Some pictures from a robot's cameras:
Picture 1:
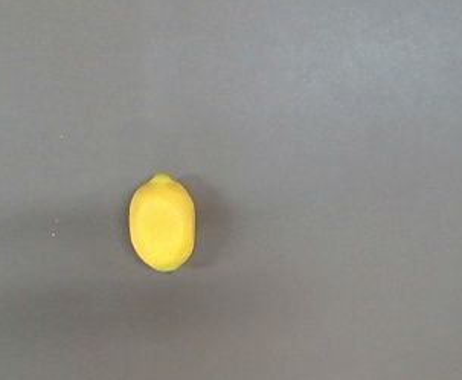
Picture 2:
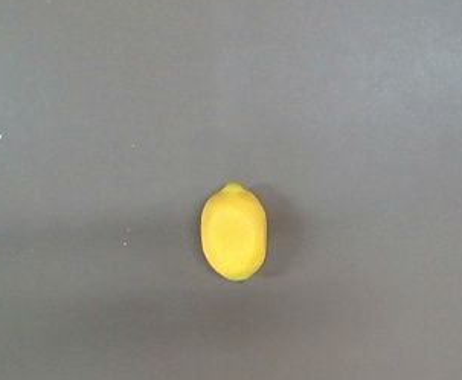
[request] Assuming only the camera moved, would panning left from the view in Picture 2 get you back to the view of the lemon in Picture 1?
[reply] No
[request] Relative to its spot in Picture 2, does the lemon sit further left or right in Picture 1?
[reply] Left
